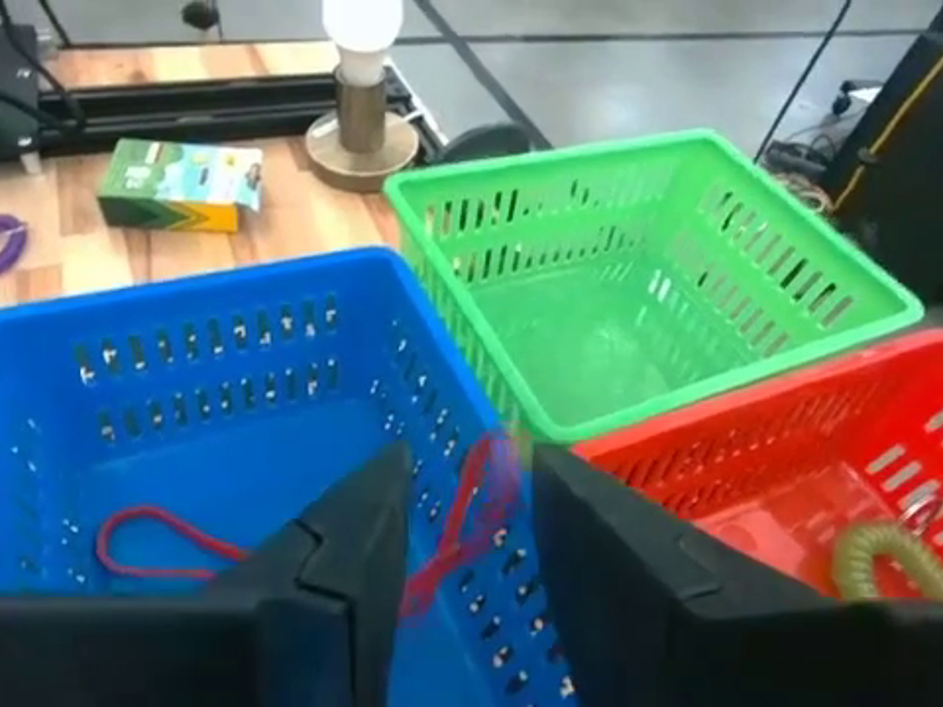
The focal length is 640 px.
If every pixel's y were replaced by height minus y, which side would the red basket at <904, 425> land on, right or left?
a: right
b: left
a
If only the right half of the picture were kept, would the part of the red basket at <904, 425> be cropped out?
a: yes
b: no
b
